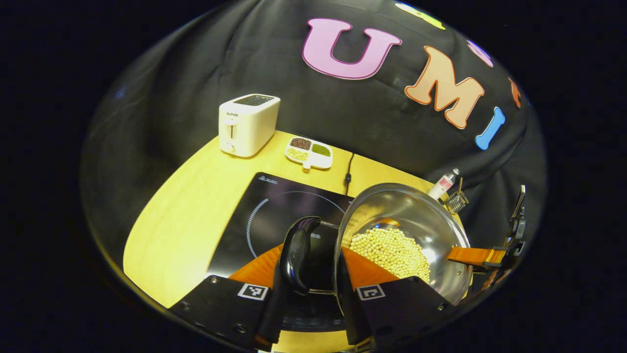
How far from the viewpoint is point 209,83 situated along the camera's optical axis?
373mm

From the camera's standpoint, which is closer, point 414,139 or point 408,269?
point 408,269

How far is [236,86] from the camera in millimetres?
427

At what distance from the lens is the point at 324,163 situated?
46.1 cm

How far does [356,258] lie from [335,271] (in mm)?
22

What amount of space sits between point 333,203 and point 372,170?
12.21 inches

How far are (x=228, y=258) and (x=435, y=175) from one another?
0.884 metres

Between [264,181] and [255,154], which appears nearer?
[264,181]

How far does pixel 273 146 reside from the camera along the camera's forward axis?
47.5 cm

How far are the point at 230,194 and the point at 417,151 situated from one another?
0.682 meters

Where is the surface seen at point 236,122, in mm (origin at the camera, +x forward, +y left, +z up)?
(310, 181, 155)

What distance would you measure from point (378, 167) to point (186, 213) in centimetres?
62.7

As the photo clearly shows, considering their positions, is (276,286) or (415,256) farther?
(415,256)

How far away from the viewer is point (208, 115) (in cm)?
47.9

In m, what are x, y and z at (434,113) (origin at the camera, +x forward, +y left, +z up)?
(0.396, -0.447, 0.285)

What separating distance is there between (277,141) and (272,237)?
382mm

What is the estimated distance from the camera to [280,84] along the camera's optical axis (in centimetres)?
42.9

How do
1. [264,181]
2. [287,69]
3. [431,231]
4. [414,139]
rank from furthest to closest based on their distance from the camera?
[414,139] > [287,69] > [264,181] > [431,231]

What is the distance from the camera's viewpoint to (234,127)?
321 millimetres

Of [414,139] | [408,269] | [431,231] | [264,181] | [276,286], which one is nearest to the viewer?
[276,286]

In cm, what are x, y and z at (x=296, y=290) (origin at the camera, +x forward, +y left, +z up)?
(8.2, 1.2, -8.5)

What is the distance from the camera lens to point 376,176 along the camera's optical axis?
1.730ft

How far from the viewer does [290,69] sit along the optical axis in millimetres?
386
